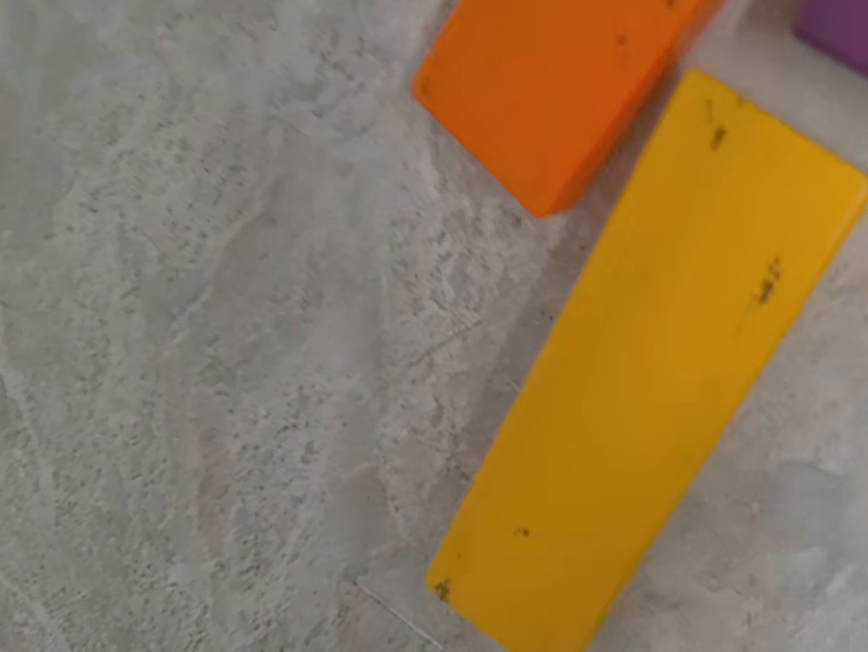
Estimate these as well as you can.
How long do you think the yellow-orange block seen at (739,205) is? 0.088 m.
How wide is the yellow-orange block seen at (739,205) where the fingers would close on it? 0.029 m.
